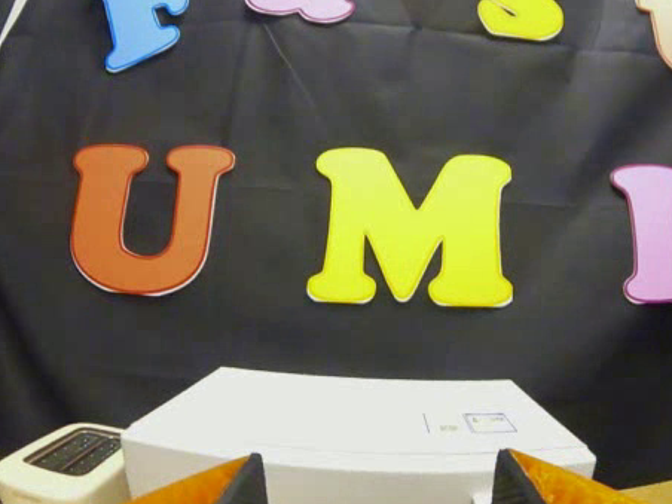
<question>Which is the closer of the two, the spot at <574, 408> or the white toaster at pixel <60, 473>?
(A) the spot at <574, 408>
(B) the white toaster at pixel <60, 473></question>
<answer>(B)</answer>
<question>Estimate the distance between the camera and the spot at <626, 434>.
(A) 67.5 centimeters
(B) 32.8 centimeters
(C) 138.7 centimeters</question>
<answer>(A)</answer>
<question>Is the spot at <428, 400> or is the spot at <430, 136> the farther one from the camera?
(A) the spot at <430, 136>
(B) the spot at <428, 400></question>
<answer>(A)</answer>
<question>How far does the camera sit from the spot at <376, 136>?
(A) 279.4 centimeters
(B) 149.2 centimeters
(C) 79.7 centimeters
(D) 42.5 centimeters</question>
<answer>(C)</answer>
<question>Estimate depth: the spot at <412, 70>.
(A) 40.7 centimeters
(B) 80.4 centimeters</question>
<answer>(B)</answer>
